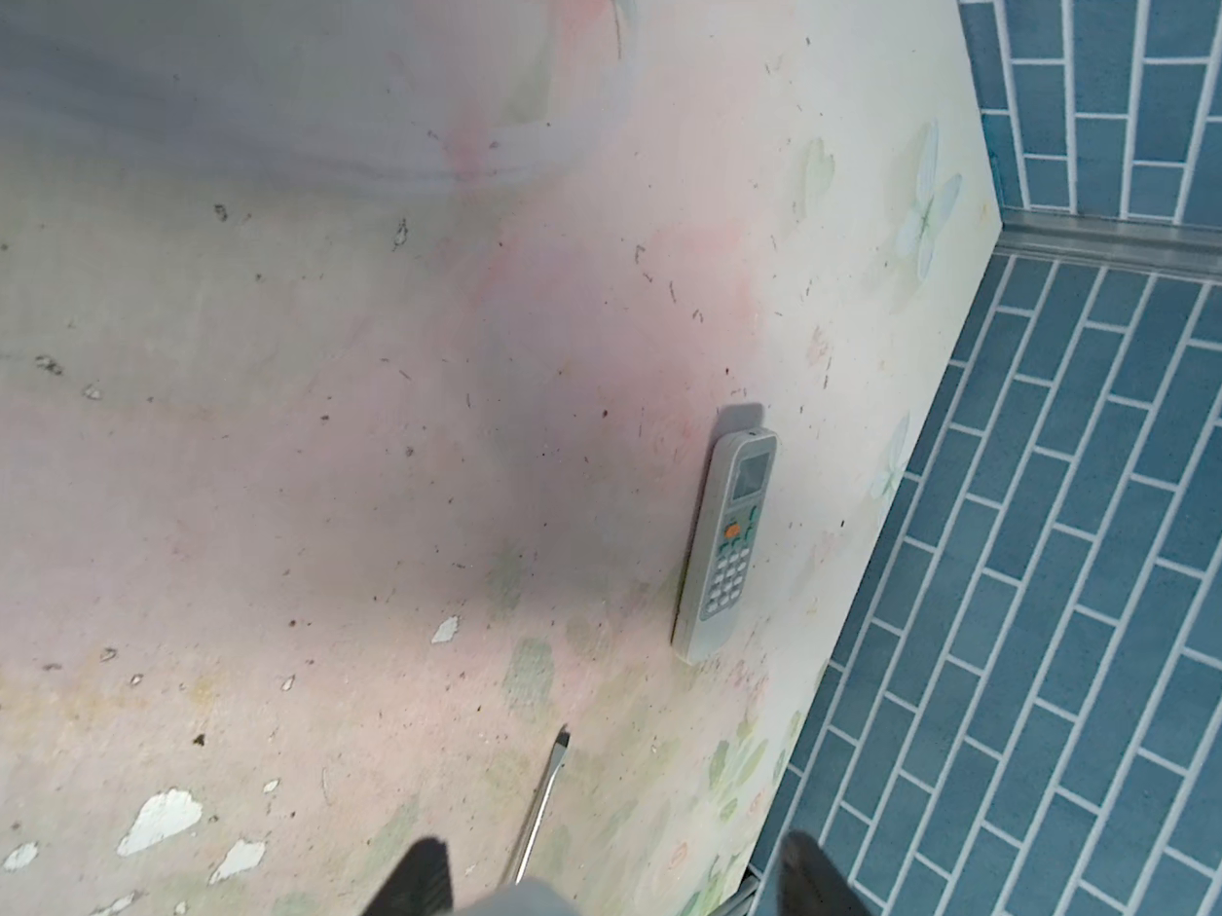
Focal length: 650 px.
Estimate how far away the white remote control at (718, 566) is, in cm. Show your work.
Actual size ~ 13.8 cm
Edge pixels: (697, 662), (749, 430)
Size in pixels = sqrt((749 - 697)**2 + (662 - 430)**2) = 238 px
Depth = focal length * actual size / size in pixels = 650 * 13.8 / 238 = 37.7 cm
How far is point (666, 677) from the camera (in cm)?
41.4
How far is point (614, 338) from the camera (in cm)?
27.5
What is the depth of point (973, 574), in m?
0.69
